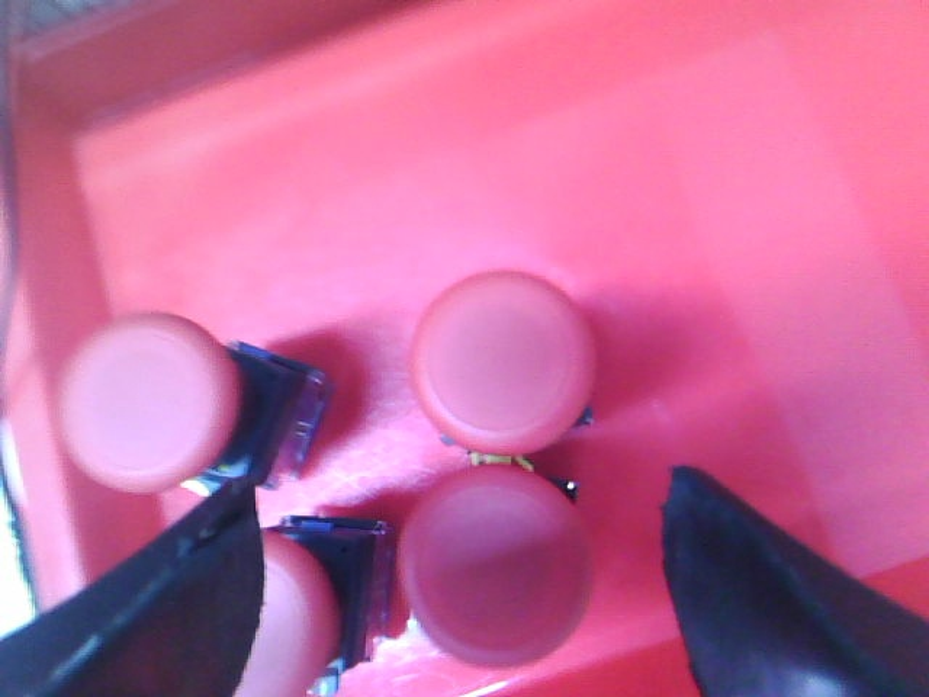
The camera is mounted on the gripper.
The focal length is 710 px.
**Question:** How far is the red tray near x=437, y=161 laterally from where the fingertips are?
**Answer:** 1.1 cm to the left

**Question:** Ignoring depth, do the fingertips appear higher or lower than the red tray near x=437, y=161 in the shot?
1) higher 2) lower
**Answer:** 2

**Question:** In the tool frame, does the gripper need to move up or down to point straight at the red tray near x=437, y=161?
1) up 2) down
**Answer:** 1

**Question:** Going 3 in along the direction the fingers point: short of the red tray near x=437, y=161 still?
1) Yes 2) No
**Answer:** 1

